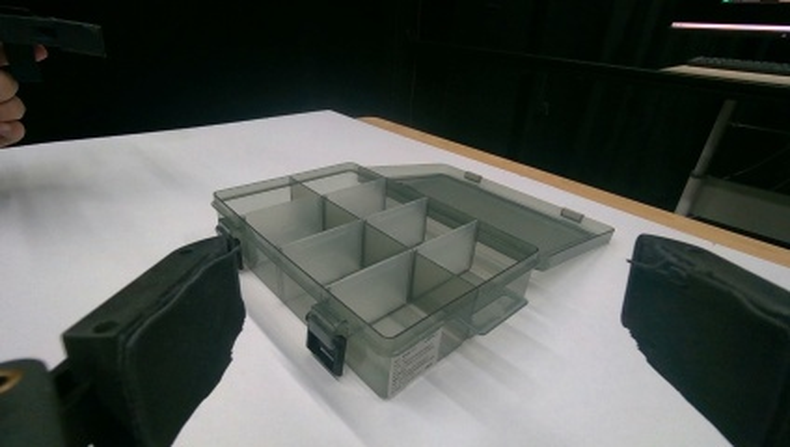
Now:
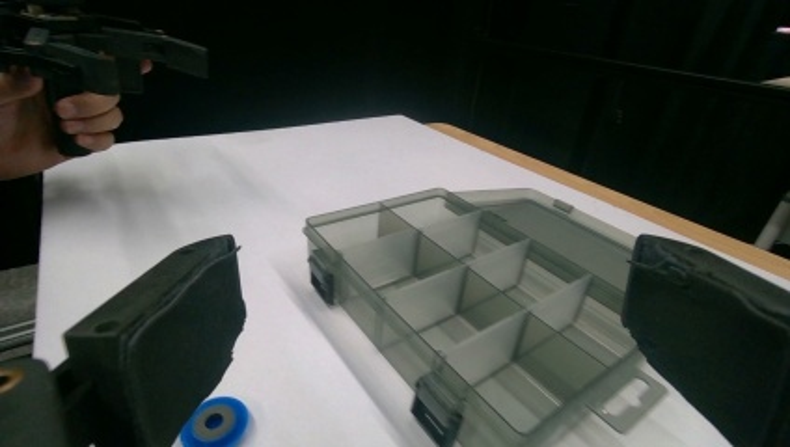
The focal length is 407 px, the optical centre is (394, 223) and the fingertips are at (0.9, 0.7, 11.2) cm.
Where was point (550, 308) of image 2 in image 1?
[440, 251]
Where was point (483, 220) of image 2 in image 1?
[389, 187]
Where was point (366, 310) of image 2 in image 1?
[268, 265]
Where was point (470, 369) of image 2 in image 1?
[363, 306]
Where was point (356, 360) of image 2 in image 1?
[262, 313]
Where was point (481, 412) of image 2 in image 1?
[365, 335]
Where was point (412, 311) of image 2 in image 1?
[314, 265]
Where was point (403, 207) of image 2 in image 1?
[314, 181]
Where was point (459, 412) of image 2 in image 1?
[342, 334]
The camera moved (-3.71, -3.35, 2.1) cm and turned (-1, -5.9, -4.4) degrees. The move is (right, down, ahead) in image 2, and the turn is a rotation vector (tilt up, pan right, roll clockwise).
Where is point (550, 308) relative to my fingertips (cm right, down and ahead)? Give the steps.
In image 1: (440, 251)
Lens distortion: small
With the camera's turn undone = (440, 251) rotated by (1, 5.9, 4.4) degrees = (481, 249)
Disparity in x = 481 − 550 = -69 px
Pixels from centre = 481 − 394 = 87 px
Depth = (focal length × move right − pixels from centre × move ahead) / disparity = (407 × (-3.71) − 87 × 2.1) / (-69) = (-1509.97 − 182.7) / (-69) = -1692.67 / (-69) = 24.5 cm
Right of the camera = (x − centre x) × depth / focal length = (550 − 394) × 24.5 / 407 = 9.4 cm
Down from the camera = (y − centre y) × depth / focal length = (308 − 223) × 24.5 / 407 = 5.1 cm
Offset = (right, down, depth) − fingertips = (9.4, 5.1, 24.5) − (0.9, 0.7, 11.2) = (8.5, 4.4, 13.3) cm
Between the fingers? no
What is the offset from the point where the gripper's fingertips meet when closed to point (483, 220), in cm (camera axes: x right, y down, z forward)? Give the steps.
In image 1: (389, 187)
Lens distortion: small
With the camera's turn undone = (389, 187) rotated by (1, 5.9, 4.4) degrees = (434, 181)
Disparity in x = 434 − 483 = -49 px
Pixels from centre = 434 − 394 = 40 px
Depth = (focal length × move right − pixels from centre × move ahead) / disparity = (407 × (-3.71) − 40 × 2.1) / (-49) = (-1509.97 − 84) / (-49) = -1593.97 / (-49) = 32.5 cm
Right of the camera = (x − centre x) × depth / focal length = (483 − 394) × 32.5 / 407 = 7.1 cm
Down from the camera = (y − centre y) × depth / focal length = (220 − 223) × 32.5 / 407 = -0.2 cm
Offset = (right, down, depth) − fingertips = (7.1, -0.2, 32.5) − (0.9, 0.7, 11.2) = (6.2, -0.9, 21.3) cm
Between the fingers? no
